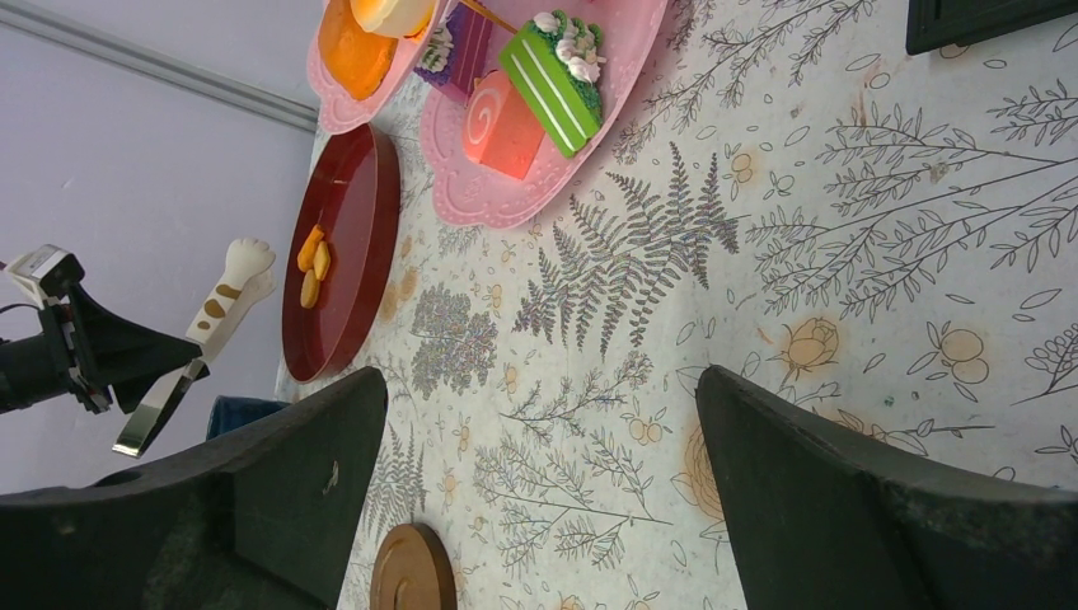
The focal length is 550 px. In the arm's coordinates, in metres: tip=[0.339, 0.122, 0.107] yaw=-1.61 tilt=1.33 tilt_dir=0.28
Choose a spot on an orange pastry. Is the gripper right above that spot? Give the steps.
Orange pastry: pixel (357, 51)
Where the gripper would land: (751, 408)
Offset right in the image ≈ -0.133 m
Offset up in the image ≈ 0.194 m
Image right, in the arm's axes = (cos(yaw), sin(yaw)) = (cos(-1.61), sin(-1.61)) = (-0.039, -0.999)
Image up, in the arm's axes = (-sin(yaw), cos(yaw)) = (0.999, -0.039)
Move = offset right * image right + offset up * image up = -0.133 * (-0.039, -0.999) + 0.194 * (0.999, -0.039) = (0.199, 0.125) m
Target = tip + move = (0.339, 0.122) + (0.199, 0.125) = (0.538, 0.247) m
Length of the move = sqrt(0.199^2 + 0.125^2) = 0.235 m
Lined up (within 0.02 m)? 0.235 >= 0.02, so no
